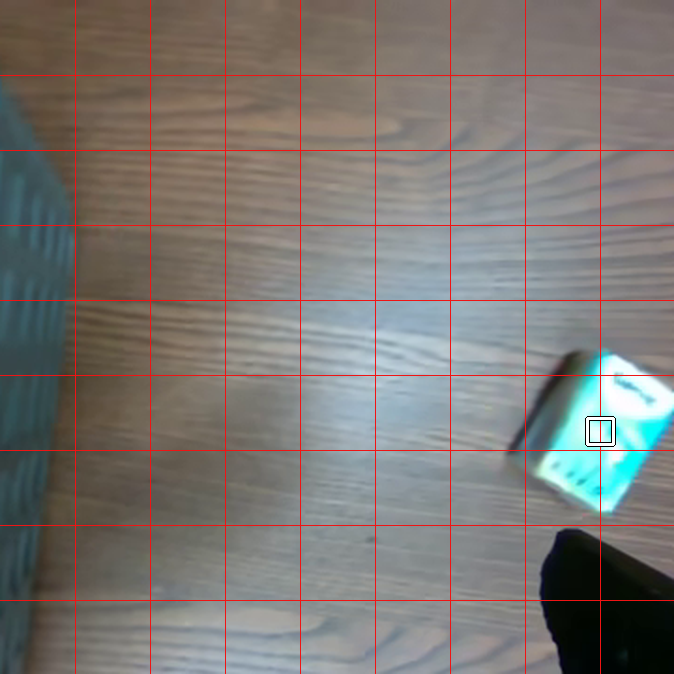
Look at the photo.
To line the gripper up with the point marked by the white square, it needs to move 17.7 centimetres to the right.
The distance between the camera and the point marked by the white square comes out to 30.9 centimetres.
